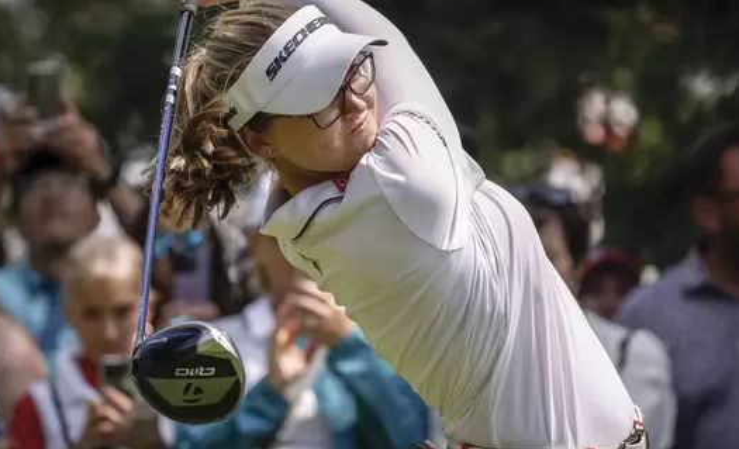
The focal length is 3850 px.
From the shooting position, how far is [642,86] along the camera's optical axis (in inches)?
695

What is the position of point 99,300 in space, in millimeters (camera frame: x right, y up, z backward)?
(-851, -239, -12125)

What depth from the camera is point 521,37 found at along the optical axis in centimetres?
1599

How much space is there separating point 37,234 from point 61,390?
3061 mm

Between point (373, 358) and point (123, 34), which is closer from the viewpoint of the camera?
point (373, 358)

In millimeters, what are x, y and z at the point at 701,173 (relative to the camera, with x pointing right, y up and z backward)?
(1199, 183, -13900)

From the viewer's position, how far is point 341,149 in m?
7.35

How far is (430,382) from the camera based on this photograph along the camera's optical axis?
25.6ft

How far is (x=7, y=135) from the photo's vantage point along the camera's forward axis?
50.2ft

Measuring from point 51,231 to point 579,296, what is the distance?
2027 mm

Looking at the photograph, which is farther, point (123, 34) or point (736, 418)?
point (123, 34)

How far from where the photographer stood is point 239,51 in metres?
7.50

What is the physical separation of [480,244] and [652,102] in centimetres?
1025

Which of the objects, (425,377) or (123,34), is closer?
(425,377)

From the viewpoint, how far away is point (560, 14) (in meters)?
15.9

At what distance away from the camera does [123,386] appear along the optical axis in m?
11.6

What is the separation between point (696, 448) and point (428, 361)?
543 centimetres

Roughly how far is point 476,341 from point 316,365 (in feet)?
11.4

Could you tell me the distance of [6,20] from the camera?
47.7 metres

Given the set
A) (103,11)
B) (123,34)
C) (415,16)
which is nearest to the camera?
(415,16)

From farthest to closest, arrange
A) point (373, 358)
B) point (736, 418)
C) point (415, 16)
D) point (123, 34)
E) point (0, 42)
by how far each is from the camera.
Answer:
point (0, 42), point (123, 34), point (415, 16), point (736, 418), point (373, 358)

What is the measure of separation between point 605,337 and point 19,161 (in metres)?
3.53

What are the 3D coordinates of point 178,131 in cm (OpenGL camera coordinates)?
(-39, 19, -779)
